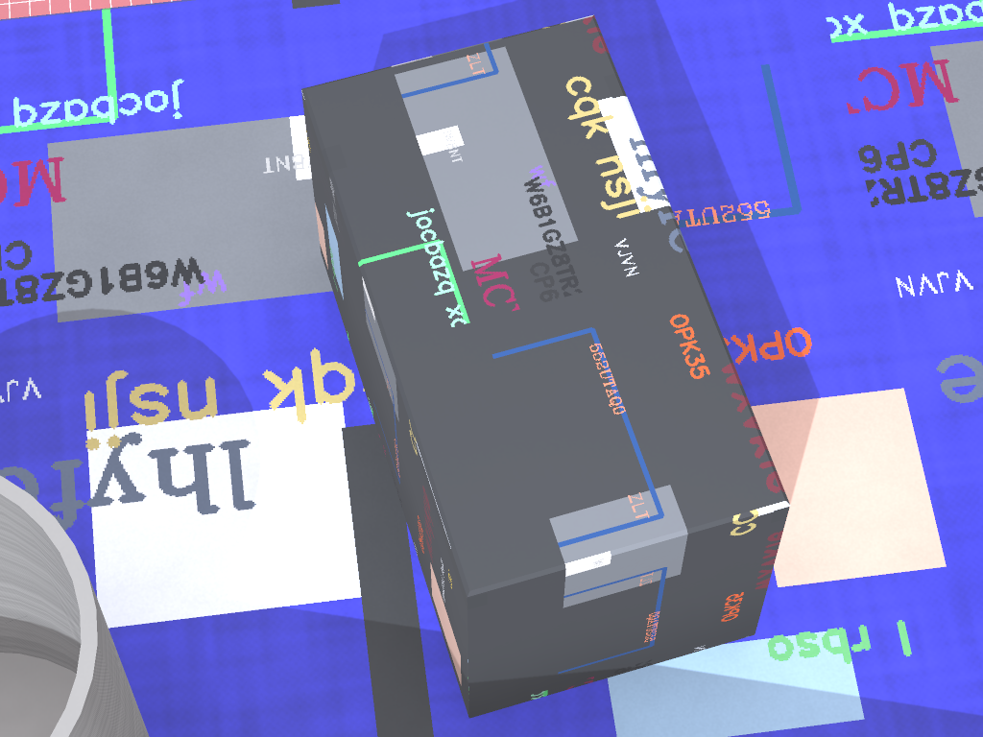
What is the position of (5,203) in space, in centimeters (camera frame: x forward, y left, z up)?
(59.6, 12.0, 4.1)

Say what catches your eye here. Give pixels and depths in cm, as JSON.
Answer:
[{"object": "box", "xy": [540, 365], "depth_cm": 49.4}]

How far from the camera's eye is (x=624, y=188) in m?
0.514

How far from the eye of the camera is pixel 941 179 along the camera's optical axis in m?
0.600

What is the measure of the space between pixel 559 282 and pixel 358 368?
84 millimetres

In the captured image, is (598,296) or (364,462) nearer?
(598,296)

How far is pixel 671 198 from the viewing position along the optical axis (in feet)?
1.961

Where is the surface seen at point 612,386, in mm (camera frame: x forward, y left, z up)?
(492, -25, -4)

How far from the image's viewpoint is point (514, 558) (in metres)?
0.474

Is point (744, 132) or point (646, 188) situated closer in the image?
point (646, 188)

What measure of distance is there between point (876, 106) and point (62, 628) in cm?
24.6

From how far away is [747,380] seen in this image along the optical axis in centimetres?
57.4

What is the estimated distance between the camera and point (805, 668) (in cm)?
54.1

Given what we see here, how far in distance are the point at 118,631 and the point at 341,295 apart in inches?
3.67

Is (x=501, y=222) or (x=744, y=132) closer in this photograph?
(x=501, y=222)

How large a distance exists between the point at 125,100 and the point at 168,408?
8.9cm

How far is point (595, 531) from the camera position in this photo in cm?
47.7

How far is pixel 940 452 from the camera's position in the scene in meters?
0.566
